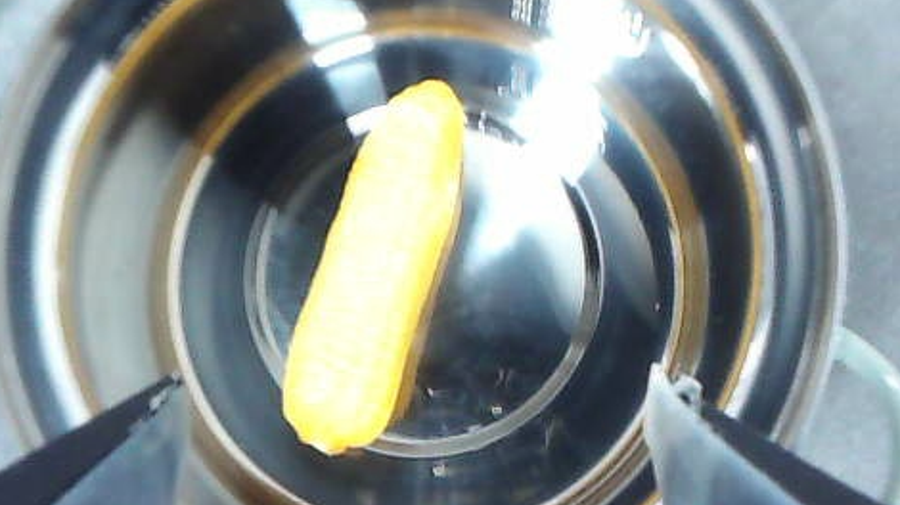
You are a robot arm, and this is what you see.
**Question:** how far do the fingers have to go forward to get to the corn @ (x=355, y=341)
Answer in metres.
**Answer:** 0.132

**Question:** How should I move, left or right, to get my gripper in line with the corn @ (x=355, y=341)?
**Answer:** left

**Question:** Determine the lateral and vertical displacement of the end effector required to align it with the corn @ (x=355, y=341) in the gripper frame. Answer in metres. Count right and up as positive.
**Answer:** (-0.025, -0.056)

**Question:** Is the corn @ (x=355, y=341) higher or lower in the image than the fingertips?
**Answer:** higher

